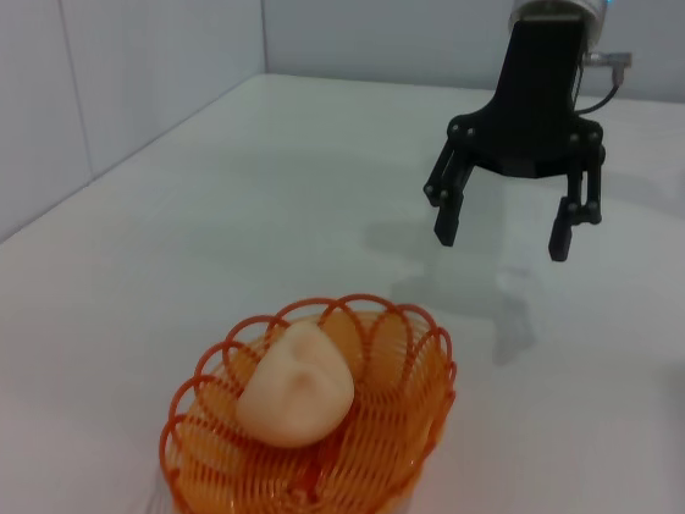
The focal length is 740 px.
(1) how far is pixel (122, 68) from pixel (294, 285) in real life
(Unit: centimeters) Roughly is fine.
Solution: About 30 centimetres.
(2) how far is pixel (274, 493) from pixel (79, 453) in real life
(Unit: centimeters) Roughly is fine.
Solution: About 11 centimetres.
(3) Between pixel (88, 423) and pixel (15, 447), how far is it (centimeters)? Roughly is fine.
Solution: About 4 centimetres.
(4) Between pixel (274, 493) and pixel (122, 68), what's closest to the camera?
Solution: Pixel (274, 493).
